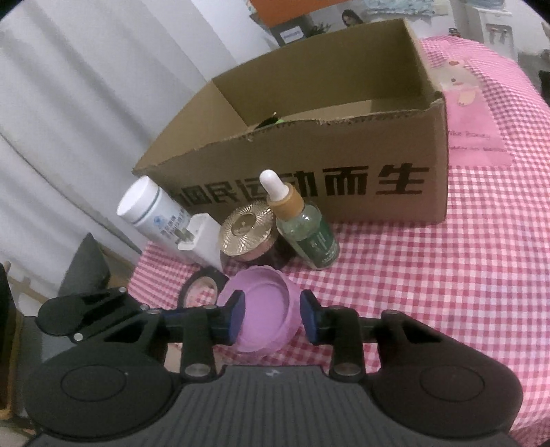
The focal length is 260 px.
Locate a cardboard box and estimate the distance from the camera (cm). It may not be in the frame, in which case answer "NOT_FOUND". <309, 137>, 14.1 centimeters
